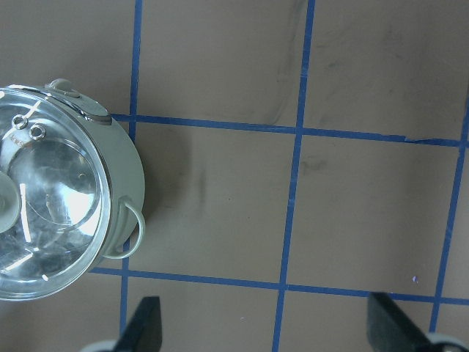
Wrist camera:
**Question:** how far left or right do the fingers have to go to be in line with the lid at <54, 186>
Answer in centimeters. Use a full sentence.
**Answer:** The off-center distance of the lid at <54, 186> from the gripper centerline is 25.5 centimeters left.

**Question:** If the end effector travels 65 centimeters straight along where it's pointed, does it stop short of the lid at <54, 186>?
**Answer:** nope

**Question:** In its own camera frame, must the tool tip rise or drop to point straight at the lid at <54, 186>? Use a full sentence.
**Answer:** Per the wrist feed, pointing the jaws at the lid at <54, 186> needs a move up.

